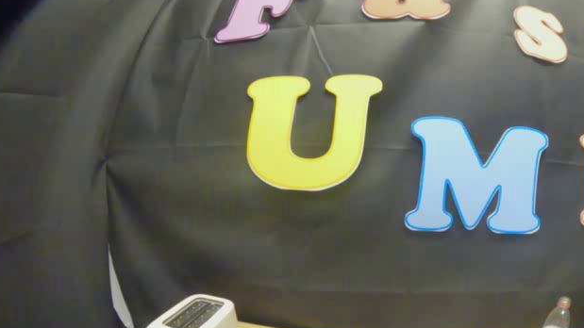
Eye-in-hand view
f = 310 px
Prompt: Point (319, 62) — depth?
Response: 790 mm

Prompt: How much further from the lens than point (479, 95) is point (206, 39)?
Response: 242 mm

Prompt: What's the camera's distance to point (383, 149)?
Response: 719 mm

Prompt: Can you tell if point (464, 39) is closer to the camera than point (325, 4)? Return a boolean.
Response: True

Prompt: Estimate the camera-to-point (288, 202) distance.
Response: 781 mm

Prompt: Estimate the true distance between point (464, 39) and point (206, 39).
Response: 784 mm

